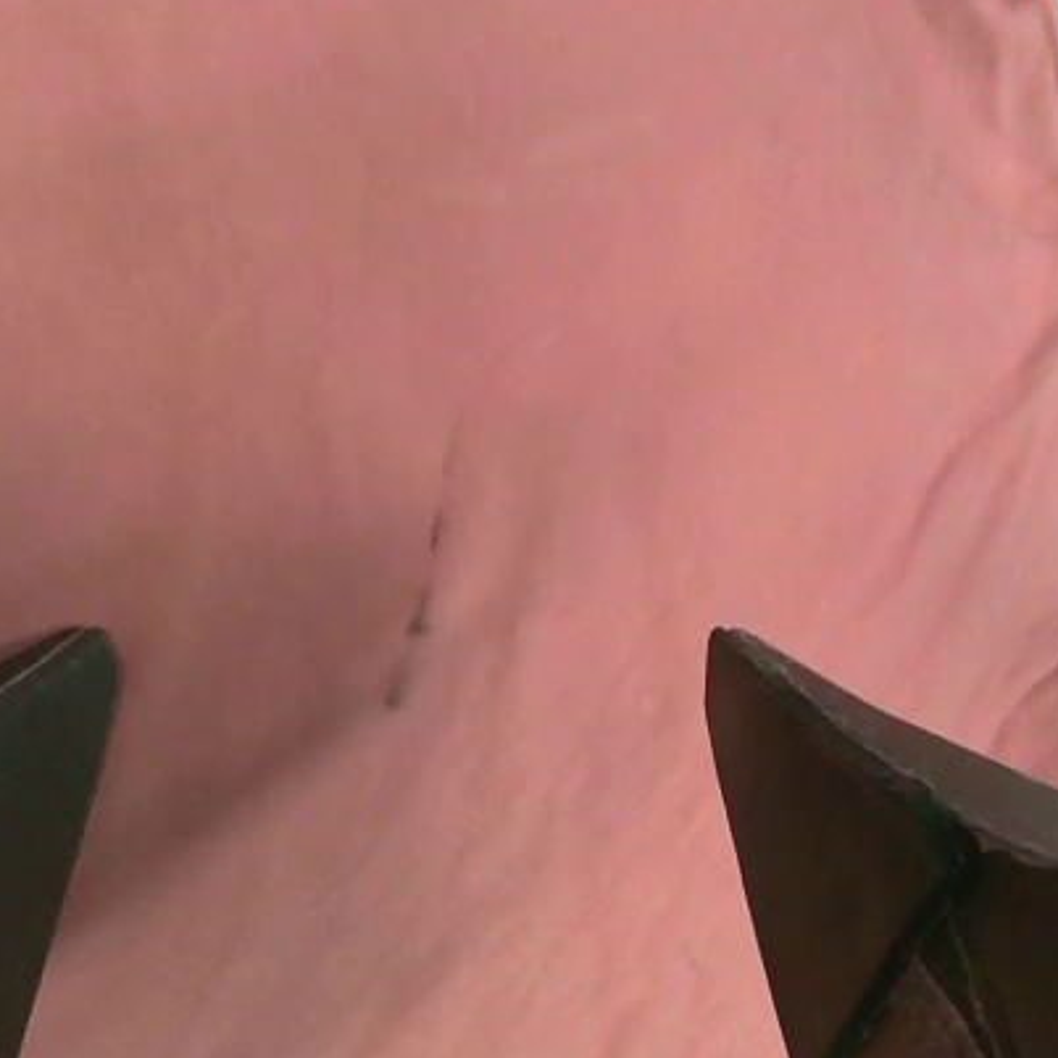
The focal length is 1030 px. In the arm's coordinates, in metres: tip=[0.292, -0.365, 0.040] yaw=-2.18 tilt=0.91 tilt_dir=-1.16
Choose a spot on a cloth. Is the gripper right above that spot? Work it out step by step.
Cloth: at (409, 282)
Where the gripper would land: (313, 613)
Error right in the image ≈ 0.018 m
Error up in the image ≈ 0.055 m
Image right, in the arm's axes = (cos(yaw), sin(yaw)) = (cos(-2.18), sin(-2.18)) = (-0.572, -0.820)
Image up, in the arm's axes = (-sin(yaw), cos(yaw)) = (0.820, -0.572)
Move = error right × image right + error up × image up = 0.018 × (-0.572, -0.820) + 0.055 × (0.820, -0.572) = (0.035, -0.046) m
New position = tip + move = (0.292, -0.365) + (0.035, -0.046) = (0.327, -0.411) m
Length of the move = √(0.035² + (-0.046)²) = 0.058 m
Lined up (within 0.02 m)? 0.058 ≥ 0.02, so no
